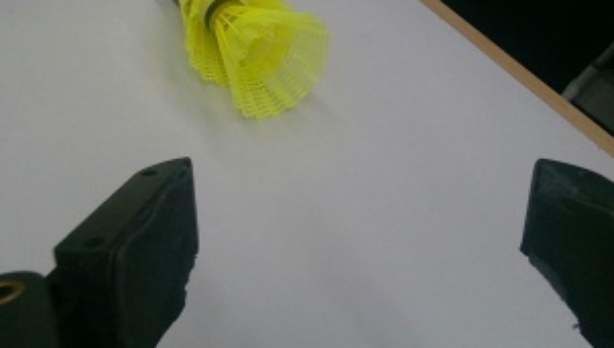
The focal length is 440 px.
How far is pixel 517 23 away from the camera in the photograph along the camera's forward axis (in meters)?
1.567

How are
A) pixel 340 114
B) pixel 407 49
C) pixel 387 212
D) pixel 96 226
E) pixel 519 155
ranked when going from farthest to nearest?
pixel 407 49 > pixel 519 155 > pixel 340 114 > pixel 387 212 > pixel 96 226

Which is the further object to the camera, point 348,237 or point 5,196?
point 348,237

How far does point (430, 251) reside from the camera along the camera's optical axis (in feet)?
0.767

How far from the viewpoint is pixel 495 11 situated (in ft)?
5.232

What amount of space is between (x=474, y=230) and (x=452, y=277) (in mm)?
42

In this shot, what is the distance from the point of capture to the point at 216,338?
0.553 feet

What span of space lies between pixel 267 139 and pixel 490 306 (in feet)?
0.478

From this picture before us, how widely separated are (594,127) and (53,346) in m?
0.529

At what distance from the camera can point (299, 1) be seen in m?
0.369

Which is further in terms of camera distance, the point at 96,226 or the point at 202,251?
the point at 202,251

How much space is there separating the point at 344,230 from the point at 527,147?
200 mm

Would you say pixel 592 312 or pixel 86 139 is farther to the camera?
pixel 86 139

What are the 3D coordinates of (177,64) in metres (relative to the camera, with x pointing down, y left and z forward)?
(-0.065, 0.076, 0.261)

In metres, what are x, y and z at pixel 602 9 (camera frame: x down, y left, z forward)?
(-0.530, -0.953, 1.359)

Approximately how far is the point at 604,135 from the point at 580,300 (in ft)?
1.522

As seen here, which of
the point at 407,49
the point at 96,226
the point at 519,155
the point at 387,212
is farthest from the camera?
the point at 407,49

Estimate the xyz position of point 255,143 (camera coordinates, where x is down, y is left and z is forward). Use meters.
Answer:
(-0.017, 0.028, 0.241)

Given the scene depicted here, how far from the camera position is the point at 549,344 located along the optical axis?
0.725 feet

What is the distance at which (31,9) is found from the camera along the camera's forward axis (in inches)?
9.73

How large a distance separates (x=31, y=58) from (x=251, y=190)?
130mm

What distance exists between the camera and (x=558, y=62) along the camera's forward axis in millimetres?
1522

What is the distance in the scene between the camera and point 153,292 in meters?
0.077
